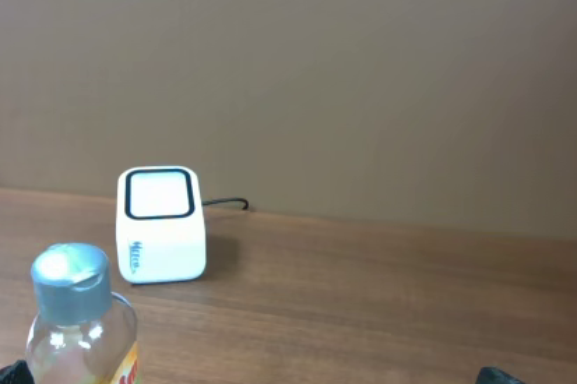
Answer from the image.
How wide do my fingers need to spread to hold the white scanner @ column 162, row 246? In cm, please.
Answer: About 8.7 centimeters, judging by the image.
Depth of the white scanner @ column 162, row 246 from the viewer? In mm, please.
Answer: Somewhere near 455 millimeters.
